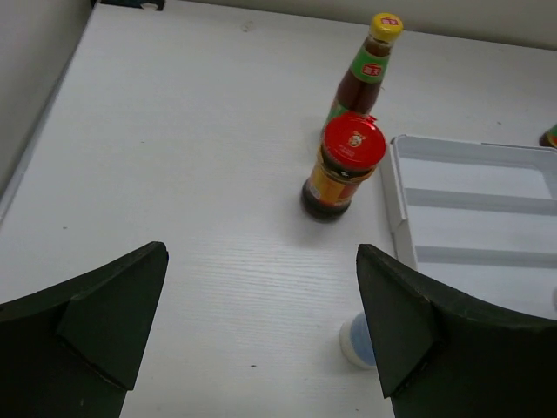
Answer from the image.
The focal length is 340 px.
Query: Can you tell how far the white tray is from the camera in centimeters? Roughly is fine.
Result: 48
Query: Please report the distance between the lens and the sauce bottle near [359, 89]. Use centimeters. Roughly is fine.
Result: 41
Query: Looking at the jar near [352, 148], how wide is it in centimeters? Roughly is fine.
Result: 6
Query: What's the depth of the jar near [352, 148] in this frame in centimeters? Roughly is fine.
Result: 34
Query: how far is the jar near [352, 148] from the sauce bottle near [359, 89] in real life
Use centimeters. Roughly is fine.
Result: 11
